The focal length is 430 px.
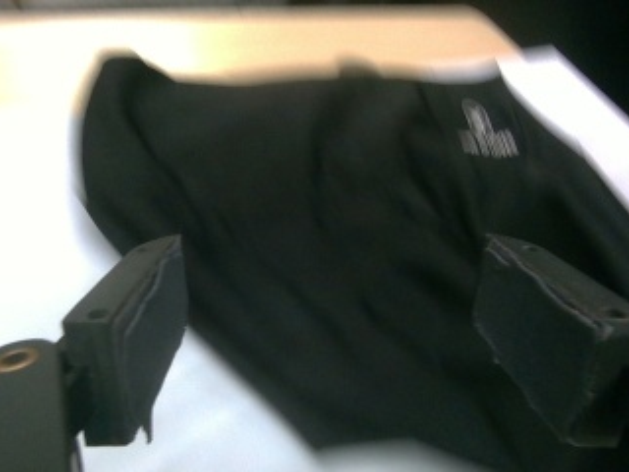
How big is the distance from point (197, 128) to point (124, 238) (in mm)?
65

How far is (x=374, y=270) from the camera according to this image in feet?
0.613

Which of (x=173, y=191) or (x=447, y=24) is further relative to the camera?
(x=447, y=24)

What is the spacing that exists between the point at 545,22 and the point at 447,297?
50.3 cm

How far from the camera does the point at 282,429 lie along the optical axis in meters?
0.156

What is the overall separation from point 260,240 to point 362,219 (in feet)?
0.172

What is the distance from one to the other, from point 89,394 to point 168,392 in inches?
3.97

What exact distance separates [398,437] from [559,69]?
0.429m

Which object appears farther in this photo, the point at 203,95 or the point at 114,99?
the point at 203,95

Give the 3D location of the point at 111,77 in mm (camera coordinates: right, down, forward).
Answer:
(-98, -76, 198)

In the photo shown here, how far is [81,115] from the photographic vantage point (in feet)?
0.641

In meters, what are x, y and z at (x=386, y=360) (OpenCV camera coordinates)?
(0.027, 0.048, 0.166)

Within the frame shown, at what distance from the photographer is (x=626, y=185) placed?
35.5 cm

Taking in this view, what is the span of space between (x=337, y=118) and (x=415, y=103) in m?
0.069

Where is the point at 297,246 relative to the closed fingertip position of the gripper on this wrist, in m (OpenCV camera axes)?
(-0.011, -0.002, 0.070)

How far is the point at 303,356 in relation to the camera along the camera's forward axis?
158 mm

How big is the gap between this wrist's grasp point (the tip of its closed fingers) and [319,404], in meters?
0.064

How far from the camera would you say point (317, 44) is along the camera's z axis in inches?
13.27

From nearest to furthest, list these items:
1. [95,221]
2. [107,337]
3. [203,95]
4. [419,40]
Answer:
[107,337], [95,221], [203,95], [419,40]

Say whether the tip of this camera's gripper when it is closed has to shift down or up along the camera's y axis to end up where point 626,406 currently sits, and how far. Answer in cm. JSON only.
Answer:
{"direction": "down", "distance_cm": 1.8}

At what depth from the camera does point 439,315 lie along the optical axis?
184 mm

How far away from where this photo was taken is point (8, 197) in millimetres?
164

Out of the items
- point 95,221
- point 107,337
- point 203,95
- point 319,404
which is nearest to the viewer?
point 107,337

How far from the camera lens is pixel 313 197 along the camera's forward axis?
0.660 ft

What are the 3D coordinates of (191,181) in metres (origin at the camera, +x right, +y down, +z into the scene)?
(-0.053, -0.023, 0.181)

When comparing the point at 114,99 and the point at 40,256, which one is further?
the point at 114,99

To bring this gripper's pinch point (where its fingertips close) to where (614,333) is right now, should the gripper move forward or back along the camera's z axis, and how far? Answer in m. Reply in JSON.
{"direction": "back", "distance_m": 0.050}
